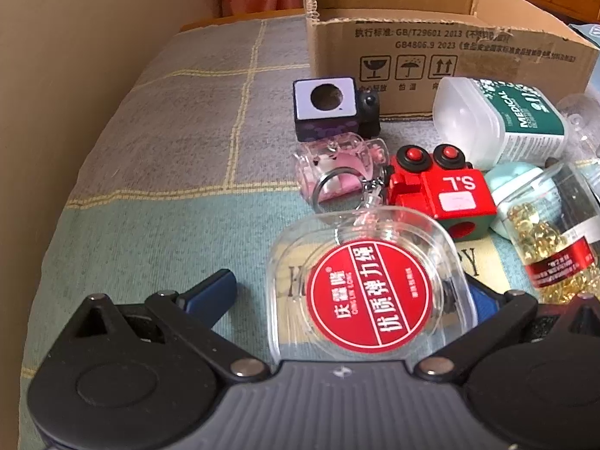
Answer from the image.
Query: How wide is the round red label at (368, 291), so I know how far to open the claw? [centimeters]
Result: 4.9 centimetres
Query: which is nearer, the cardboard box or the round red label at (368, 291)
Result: the round red label
